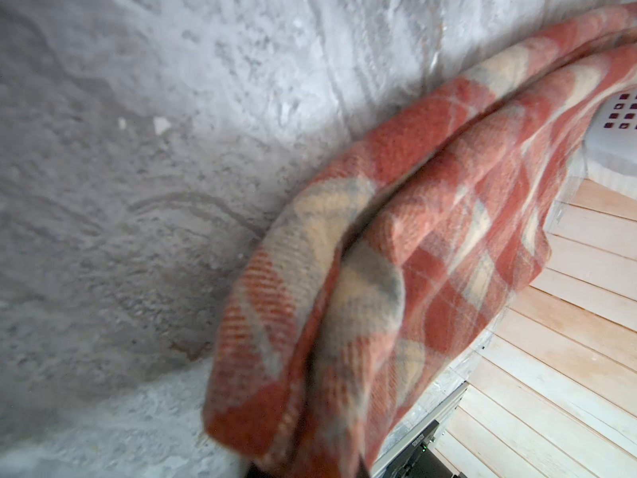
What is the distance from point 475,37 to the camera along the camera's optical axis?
0.419 feet

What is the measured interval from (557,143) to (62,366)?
332 mm

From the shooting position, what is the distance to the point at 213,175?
0.234 feet

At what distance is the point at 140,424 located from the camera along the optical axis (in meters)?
0.085

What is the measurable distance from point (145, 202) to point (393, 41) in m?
0.094

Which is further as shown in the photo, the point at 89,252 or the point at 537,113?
the point at 537,113

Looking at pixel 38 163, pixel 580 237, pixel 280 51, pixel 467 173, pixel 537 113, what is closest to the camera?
pixel 38 163

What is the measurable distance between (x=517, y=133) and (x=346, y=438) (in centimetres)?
13.8

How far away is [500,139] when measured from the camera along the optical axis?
0.393ft

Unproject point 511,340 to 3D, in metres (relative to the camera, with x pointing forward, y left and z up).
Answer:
(0.665, -0.465, -0.230)

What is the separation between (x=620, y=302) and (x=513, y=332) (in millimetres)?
191

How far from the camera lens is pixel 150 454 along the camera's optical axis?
0.304 feet

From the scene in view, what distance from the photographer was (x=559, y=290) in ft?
2.018

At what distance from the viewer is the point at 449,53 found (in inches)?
4.71

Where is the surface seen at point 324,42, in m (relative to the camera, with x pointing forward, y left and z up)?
(0.079, -0.002, 0.053)

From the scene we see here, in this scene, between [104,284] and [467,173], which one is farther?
[467,173]

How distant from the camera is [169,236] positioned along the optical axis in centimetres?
7.0

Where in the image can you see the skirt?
[405, 247]
